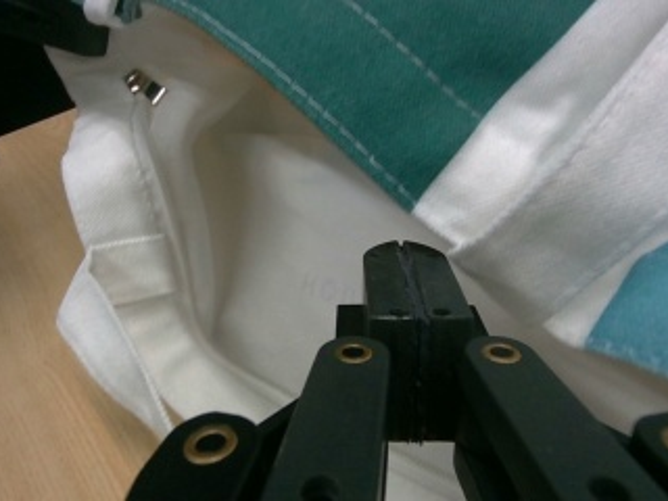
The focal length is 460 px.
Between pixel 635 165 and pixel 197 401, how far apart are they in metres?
0.15

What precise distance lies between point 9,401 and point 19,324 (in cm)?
4.4

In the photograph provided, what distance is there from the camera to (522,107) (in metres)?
0.09

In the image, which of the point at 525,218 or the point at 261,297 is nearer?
the point at 525,218

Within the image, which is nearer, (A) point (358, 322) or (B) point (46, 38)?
(A) point (358, 322)

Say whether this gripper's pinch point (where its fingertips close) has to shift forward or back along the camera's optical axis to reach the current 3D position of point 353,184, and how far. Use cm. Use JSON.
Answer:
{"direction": "forward", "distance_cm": 8.9}

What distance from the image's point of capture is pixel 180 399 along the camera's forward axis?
0.17 metres

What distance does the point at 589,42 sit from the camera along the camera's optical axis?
85 mm

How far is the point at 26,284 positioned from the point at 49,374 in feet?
0.22

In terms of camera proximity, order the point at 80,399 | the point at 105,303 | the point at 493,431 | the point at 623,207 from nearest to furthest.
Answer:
the point at 493,431 → the point at 623,207 → the point at 105,303 → the point at 80,399

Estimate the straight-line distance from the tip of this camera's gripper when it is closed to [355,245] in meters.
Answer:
0.09

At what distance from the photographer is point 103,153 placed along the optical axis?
0.18m

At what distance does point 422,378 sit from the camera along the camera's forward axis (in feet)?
0.26

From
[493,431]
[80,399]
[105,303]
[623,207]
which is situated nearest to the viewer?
[493,431]

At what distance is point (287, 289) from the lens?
20.5cm

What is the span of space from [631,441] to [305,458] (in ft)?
0.14

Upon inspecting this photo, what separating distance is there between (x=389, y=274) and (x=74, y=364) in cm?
17.1

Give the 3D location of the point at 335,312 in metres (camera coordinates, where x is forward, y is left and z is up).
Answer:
(0.196, -0.001, -0.026)

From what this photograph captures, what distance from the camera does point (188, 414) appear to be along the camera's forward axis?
166 mm

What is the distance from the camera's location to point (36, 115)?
0.40 m

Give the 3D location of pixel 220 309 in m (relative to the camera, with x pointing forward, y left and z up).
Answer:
(0.199, 0.049, -0.026)

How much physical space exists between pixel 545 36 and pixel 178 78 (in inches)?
6.42

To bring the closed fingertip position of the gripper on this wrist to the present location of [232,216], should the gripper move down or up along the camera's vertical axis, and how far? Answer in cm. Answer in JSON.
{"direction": "up", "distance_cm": 2.2}

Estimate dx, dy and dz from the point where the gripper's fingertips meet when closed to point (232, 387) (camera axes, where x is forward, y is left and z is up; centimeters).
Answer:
(6.1, 5.4, -4.5)

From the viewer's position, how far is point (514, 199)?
8.6 cm

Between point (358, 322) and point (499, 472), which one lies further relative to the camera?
point (358, 322)

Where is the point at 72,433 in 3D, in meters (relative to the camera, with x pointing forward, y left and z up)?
(0.180, 0.100, -0.070)
